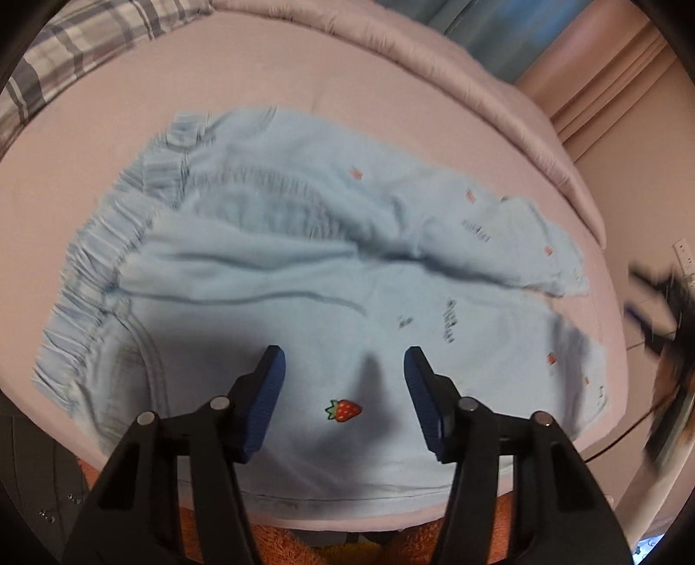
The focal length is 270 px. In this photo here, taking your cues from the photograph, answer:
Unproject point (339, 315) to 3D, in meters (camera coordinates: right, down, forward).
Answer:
(-0.005, 0.016, 0.146)

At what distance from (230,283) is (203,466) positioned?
0.096 metres

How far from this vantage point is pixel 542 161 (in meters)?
0.544

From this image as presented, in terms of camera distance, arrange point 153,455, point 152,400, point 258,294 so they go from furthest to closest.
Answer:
point 258,294, point 152,400, point 153,455

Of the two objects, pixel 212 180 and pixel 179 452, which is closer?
pixel 179 452

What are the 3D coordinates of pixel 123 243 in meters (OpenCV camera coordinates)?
(-0.127, -0.024, 0.110)

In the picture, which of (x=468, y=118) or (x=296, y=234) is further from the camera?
(x=468, y=118)

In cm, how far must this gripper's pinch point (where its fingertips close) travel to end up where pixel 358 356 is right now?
1.2

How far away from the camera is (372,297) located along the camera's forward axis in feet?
0.524

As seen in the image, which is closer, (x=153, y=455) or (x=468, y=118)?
(x=153, y=455)

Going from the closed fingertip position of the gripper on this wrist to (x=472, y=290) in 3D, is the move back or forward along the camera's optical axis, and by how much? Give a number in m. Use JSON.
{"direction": "forward", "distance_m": 0.068}

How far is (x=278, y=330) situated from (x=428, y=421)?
0.083m

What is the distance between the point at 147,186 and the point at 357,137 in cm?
19.5

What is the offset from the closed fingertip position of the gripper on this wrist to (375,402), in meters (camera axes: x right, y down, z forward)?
(0.015, 0.028, 0.004)

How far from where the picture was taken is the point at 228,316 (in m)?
0.122

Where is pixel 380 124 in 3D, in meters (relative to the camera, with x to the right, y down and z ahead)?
(0.037, -0.187, 0.270)

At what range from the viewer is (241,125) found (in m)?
0.182

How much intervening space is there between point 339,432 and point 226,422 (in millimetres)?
71

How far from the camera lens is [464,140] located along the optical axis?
374 mm

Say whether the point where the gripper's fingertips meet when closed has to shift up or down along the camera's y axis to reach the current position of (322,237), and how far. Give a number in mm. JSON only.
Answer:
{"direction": "up", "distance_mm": 62}

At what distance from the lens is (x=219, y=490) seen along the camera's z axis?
0.133ft

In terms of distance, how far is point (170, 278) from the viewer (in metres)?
0.115

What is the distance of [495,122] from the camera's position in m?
0.498

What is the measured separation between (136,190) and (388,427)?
21.1 cm

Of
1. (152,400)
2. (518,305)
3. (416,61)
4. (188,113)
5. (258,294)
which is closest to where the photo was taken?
(152,400)

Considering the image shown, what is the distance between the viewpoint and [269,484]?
3.81 inches
